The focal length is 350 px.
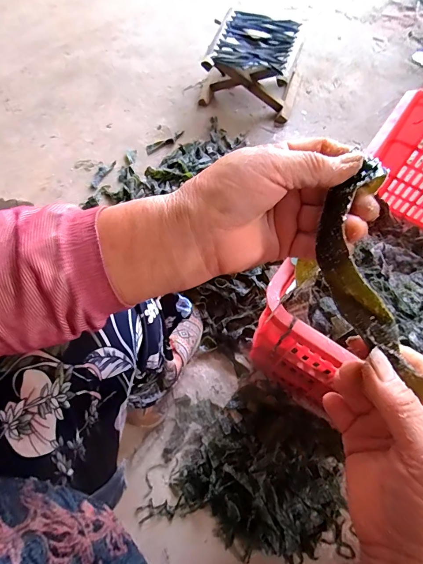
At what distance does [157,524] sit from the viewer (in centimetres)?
55.6

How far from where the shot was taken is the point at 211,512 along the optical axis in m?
0.566

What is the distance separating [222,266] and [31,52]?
48.89 inches

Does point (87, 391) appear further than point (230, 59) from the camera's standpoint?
No

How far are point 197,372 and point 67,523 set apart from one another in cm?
42.3

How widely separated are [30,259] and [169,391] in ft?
1.460

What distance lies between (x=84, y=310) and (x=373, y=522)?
0.199m

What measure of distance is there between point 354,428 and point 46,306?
21.2 cm

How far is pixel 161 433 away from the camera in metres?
0.610

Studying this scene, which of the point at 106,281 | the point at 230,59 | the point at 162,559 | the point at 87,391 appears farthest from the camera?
the point at 230,59

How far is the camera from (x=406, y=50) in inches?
44.63

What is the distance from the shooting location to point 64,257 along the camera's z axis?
0.648 feet

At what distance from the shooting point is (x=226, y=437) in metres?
0.606

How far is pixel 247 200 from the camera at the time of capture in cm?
18.9

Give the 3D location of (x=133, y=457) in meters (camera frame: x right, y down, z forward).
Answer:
(-0.131, 0.296, 0.592)

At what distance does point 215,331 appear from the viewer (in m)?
0.678

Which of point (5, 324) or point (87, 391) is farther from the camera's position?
point (87, 391)

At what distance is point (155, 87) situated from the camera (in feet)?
3.309

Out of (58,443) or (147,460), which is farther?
(147,460)

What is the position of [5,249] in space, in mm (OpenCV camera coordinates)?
(-119, -19, 198)

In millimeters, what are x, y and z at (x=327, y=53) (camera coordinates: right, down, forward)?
(376, -743, 1109)

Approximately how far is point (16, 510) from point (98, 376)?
0.100m

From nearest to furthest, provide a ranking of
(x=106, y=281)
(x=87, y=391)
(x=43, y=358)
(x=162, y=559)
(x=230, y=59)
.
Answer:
(x=106, y=281) → (x=43, y=358) → (x=87, y=391) → (x=162, y=559) → (x=230, y=59)
